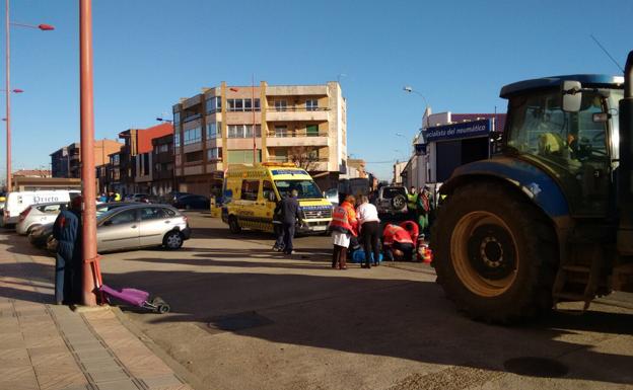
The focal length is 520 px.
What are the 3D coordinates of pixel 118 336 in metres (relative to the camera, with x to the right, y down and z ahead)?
(-2.25, 1.61, 5.89)

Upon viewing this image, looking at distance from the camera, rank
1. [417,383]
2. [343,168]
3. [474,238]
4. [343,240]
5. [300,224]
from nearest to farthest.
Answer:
[417,383] → [474,238] → [343,240] → [300,224] → [343,168]

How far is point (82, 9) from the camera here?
280 inches

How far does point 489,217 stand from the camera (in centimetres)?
598

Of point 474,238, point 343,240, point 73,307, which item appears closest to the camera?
point 474,238

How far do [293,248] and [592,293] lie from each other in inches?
400

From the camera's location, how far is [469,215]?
6.14 metres

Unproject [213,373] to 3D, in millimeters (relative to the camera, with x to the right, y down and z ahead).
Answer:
(-955, 1656, 4805)

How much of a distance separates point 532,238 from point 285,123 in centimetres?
5657

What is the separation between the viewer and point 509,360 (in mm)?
4762

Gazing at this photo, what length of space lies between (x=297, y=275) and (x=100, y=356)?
5079mm

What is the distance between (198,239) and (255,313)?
1142 cm

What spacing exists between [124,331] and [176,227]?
29.9 ft

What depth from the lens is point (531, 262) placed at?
16.9ft

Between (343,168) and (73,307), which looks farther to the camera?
(343,168)

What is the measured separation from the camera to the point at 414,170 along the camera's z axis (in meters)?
46.9

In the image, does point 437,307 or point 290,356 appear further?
point 437,307

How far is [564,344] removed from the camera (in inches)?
202

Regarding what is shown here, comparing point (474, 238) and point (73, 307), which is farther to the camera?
point (73, 307)

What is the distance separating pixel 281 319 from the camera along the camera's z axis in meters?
6.66

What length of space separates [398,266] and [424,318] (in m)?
4.24

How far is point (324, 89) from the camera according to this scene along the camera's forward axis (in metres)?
59.2

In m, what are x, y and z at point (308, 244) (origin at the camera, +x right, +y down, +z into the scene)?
(-0.23, 1.49, 15.56)
